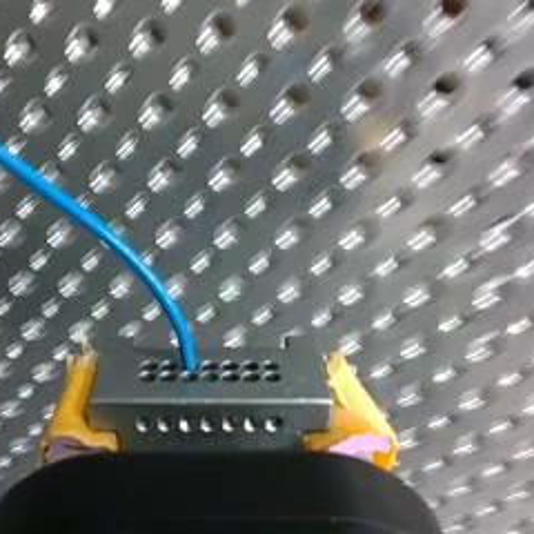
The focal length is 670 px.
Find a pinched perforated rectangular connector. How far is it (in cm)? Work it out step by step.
Pixel: (239, 406)
Opposite edges: (92, 398), (330, 398)
Apparent size = 330 - 92 = 238 px
True size ≈ 4.3 cm
Distance = focal length · true size / apparent size = 670 · 4.3 / 238 = 12.1 cm
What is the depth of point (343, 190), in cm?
20.1
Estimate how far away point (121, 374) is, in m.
0.129
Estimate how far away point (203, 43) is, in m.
0.188
